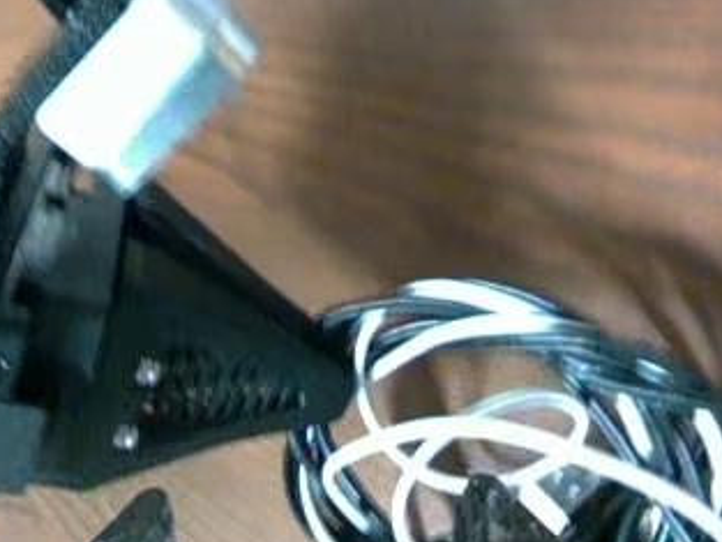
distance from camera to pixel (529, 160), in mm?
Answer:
252 mm
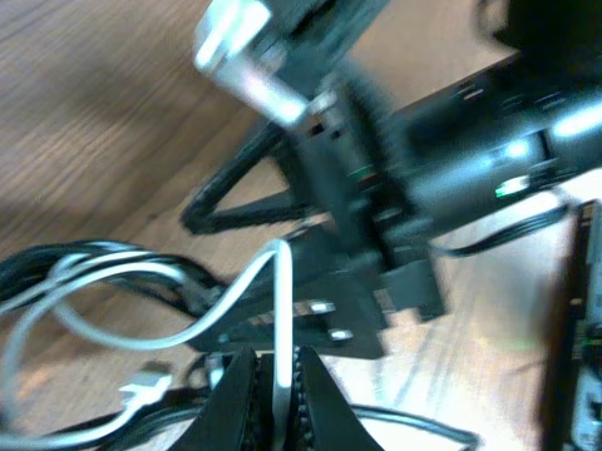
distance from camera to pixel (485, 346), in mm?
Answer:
400 mm
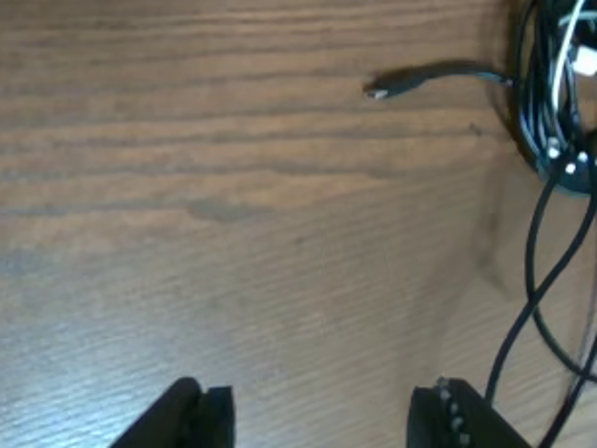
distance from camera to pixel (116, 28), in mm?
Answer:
266 mm
